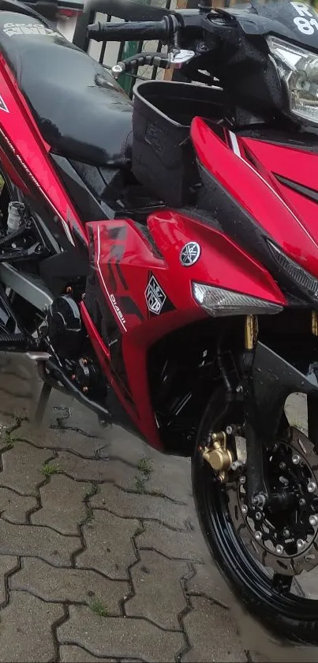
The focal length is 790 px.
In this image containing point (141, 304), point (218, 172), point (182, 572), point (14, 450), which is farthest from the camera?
point (14, 450)

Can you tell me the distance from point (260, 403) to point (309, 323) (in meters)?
0.23

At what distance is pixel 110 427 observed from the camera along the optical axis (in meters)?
3.11

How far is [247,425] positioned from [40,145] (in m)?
1.30

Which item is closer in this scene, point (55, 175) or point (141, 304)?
point (141, 304)

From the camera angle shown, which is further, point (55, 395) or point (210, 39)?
point (55, 395)

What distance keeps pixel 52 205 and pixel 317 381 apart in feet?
4.10

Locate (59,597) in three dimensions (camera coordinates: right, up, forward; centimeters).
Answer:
(-29, -76, 229)

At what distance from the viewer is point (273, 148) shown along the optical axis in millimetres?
1777

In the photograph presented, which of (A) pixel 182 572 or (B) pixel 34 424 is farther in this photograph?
(B) pixel 34 424

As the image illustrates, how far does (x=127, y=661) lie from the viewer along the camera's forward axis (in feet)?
6.95

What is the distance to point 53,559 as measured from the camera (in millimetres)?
2455

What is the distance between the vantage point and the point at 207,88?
2080 millimetres

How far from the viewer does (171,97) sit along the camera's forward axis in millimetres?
2098

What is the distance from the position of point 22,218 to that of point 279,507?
1590 millimetres

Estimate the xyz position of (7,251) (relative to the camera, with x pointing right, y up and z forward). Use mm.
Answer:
(-574, 302, 3010)

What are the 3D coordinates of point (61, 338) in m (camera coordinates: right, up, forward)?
(-0.31, -0.02, 2.55)

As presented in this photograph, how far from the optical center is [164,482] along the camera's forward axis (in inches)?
118

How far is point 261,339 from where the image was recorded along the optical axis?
1.87m

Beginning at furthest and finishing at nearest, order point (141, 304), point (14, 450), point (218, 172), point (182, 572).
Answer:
point (14, 450) → point (182, 572) → point (141, 304) → point (218, 172)

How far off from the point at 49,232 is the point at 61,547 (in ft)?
3.49

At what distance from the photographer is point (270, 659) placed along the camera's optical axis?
219 centimetres

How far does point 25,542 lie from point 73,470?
50cm
